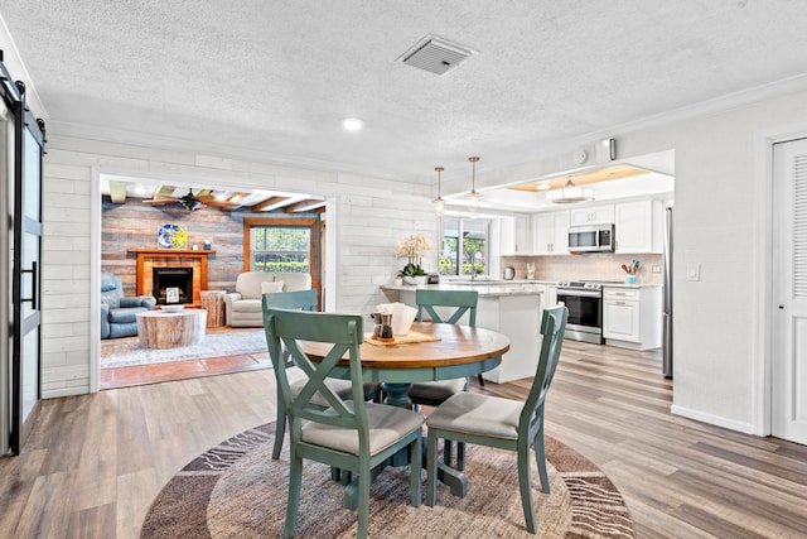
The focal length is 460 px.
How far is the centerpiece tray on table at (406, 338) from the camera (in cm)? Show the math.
Opposite edges: (364, 341), (434, 336)
Actual size ≈ 36.7 cm
Apparent size = √((434 - 364)² + (341 - 336)²) = 70 px
Depth = focal length × actual size / apparent size = 460 × 36.7 / 70 = 241.2 cm
